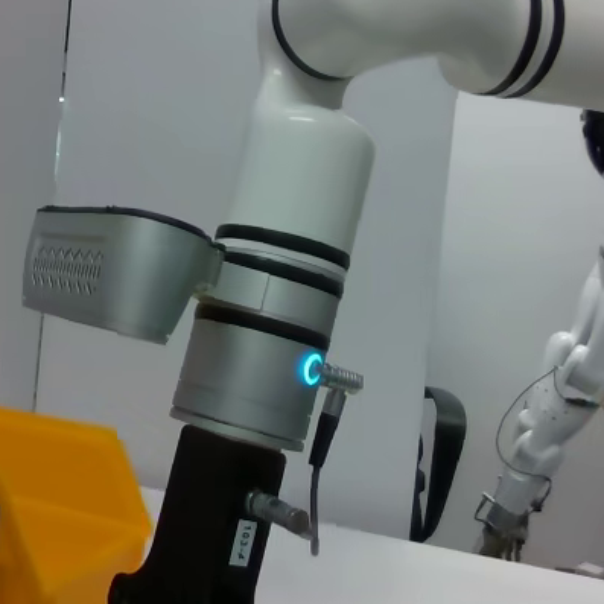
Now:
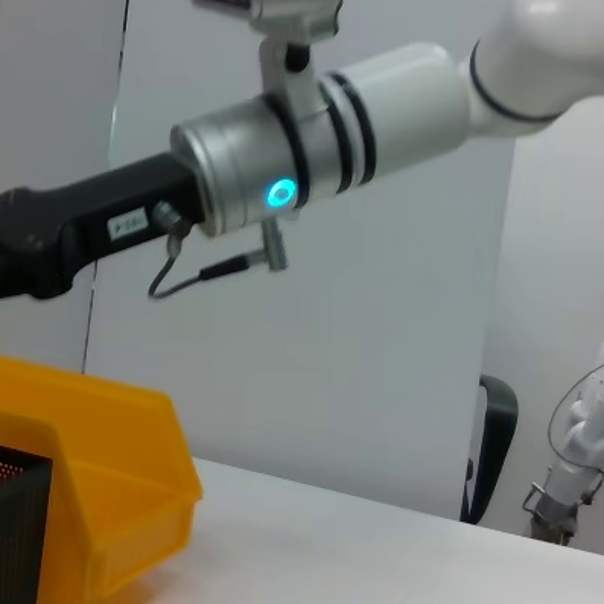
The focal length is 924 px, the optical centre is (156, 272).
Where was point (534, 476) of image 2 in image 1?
[484, 487]
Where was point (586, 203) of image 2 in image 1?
[525, 216]
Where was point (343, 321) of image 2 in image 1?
hidden
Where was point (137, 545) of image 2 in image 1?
[88, 585]
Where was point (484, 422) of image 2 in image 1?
[434, 434]
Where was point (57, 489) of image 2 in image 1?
[4, 534]
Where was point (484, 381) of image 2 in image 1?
[431, 393]
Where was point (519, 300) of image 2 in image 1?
[464, 312]
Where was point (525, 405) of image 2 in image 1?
[472, 415]
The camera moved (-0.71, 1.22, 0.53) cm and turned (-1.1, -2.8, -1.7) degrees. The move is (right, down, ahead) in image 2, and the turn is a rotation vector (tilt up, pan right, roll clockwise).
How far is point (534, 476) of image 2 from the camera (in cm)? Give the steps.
In image 1: (484, 487)
Lens distortion: small
With the camera's turn undone = (484, 487) rotated by (1.1, 2.8, 1.7) degrees = (528, 483)
Shift in y = 483 - 476 = 7 px, too small to triangulate
Depth ≈ 237.0 cm
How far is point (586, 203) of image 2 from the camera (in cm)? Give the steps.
In image 1: (525, 216)
Lens distortion: small
With the camera's turn undone = (525, 216) rotated by (1.1, 2.8, 1.7) degrees = (581, 209)
Shift in y = 209 - 203 = 6 px, too small to triangulate
Depth ≈ 230.1 cm
